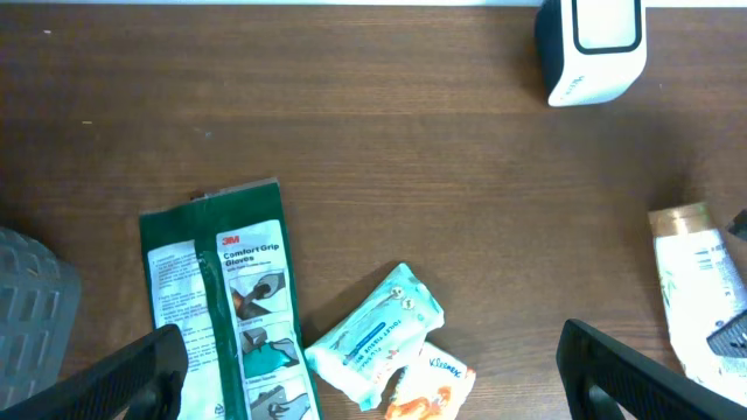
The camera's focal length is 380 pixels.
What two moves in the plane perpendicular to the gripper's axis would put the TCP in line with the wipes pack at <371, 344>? The gripper should go 0.1 inches to the left and 6.7 inches down.
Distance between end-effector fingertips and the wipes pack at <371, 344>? Close to 9.3 inches.
